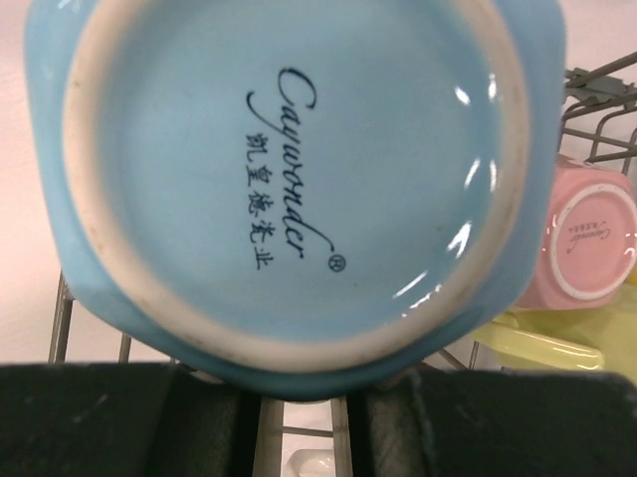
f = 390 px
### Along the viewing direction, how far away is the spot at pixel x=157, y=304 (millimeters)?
63 millimeters

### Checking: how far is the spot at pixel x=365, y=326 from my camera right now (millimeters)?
66 millimeters

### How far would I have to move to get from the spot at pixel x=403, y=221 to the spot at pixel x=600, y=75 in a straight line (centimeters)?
22.2 centimeters

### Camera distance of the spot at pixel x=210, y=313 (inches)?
2.5 inches

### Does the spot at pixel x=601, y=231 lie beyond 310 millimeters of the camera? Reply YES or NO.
NO

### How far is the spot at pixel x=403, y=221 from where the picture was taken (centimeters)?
7.0 centimeters

